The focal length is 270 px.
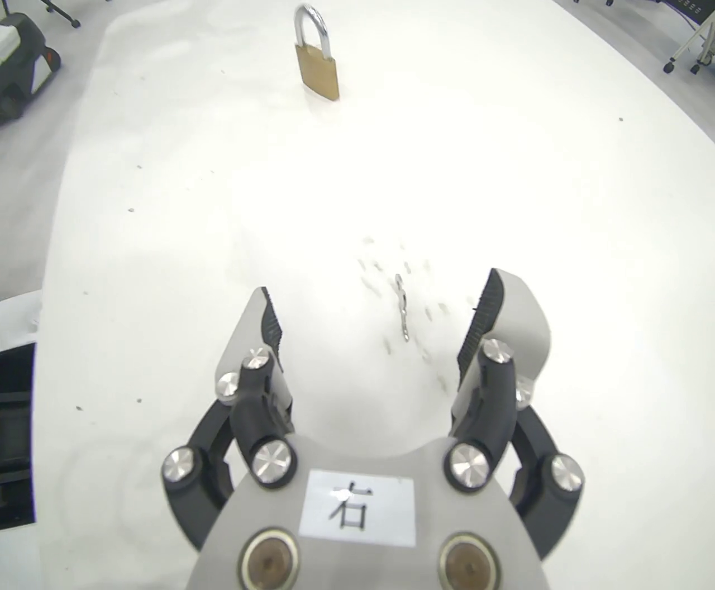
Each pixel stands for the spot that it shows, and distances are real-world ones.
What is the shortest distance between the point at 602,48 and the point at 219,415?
1.517 ft

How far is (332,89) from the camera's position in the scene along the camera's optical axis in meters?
0.219

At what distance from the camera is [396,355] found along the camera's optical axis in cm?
14.1

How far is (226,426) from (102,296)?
16.0cm

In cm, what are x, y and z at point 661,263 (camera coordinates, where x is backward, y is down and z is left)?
(-16.1, -1.2, -18.5)

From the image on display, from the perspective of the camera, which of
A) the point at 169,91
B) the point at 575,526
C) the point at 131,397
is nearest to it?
the point at 575,526

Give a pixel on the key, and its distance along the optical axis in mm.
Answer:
[403, 308], 151 mm

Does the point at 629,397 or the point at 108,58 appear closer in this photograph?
the point at 629,397

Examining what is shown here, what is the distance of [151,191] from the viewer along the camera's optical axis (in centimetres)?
19.4

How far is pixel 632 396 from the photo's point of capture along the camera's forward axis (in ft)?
0.430

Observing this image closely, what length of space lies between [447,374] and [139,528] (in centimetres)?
17.1

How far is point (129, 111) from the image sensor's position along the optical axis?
0.780 ft

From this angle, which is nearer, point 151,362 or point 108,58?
point 151,362

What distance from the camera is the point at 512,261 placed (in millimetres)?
162

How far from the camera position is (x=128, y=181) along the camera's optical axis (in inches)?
7.87

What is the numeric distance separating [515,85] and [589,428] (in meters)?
0.275

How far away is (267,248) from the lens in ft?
0.557

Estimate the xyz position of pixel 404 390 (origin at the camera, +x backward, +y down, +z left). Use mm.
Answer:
(-134, 54, -19)
